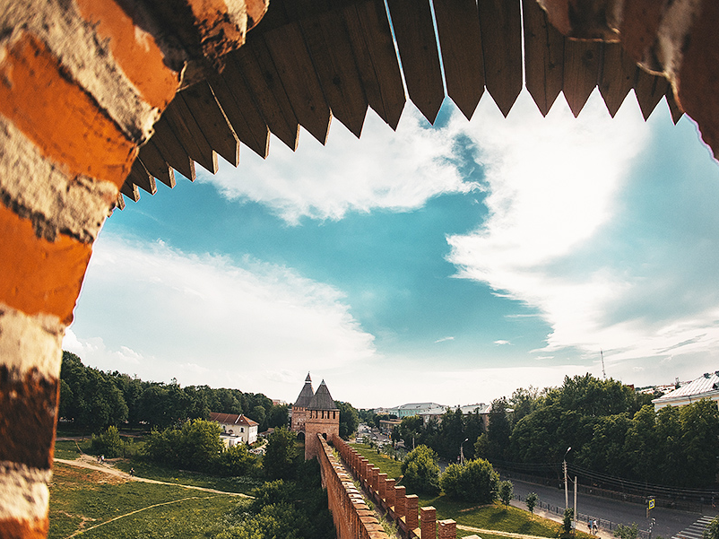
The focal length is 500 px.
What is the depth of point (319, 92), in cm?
274.1
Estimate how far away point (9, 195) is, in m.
2.24
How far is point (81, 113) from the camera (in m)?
2.27
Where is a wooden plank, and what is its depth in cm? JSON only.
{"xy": [266, 89], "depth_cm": 274.1}
